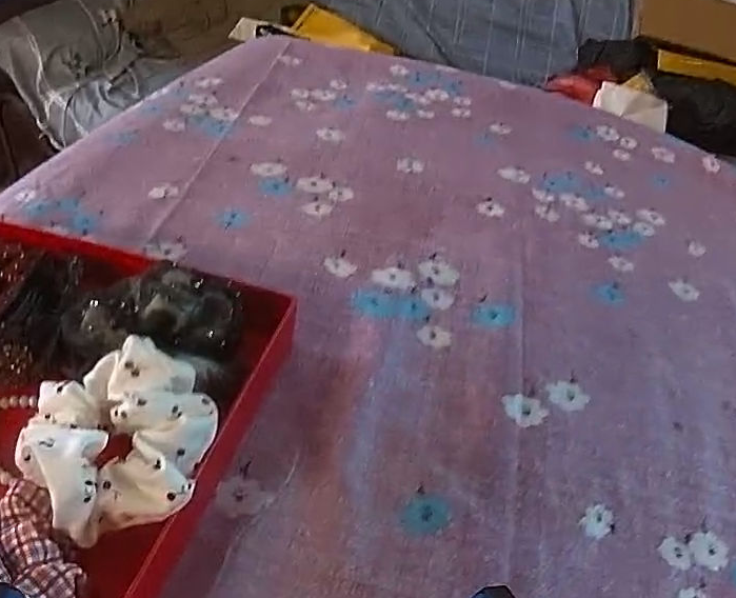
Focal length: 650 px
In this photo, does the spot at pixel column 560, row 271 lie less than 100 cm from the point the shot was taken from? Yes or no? yes
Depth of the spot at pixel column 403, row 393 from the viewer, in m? roughly 0.347 m
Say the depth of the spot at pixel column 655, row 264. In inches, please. roughly 19.1 in
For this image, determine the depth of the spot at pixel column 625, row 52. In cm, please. roughly 132.6 cm
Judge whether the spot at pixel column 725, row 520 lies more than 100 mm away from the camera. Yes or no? yes
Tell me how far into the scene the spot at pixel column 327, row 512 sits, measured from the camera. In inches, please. roughly 11.2 in
